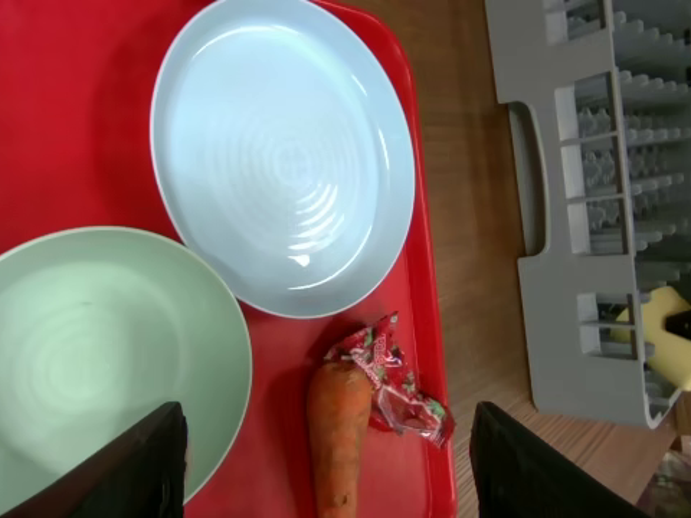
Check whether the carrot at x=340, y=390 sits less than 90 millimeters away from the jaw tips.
no
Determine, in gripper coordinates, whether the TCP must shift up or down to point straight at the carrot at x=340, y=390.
down
